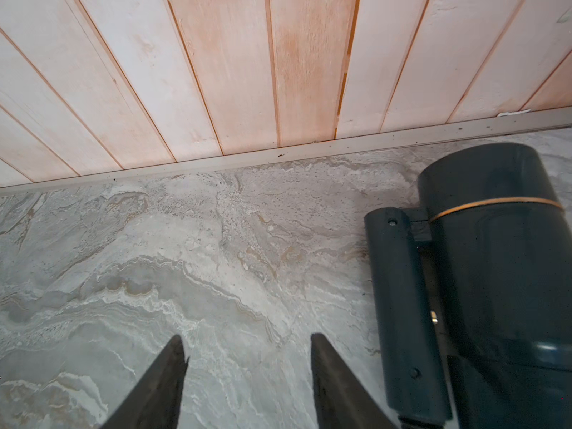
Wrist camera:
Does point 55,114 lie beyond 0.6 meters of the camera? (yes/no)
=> No
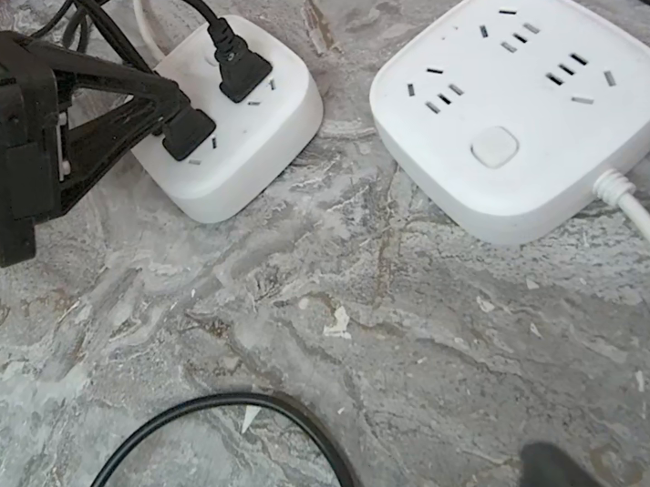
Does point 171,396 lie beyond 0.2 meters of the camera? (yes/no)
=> Yes
